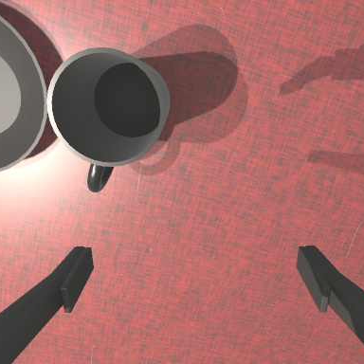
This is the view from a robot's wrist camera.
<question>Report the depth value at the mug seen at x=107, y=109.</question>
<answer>29.3 cm</answer>
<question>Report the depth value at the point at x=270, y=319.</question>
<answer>37.8 cm</answer>
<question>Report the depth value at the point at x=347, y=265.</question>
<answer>35.4 cm</answer>
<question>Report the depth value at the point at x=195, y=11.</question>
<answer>27.0 cm</answer>
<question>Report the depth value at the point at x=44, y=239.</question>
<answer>34.1 cm</answer>
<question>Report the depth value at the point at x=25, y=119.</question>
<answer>29.1 cm</answer>
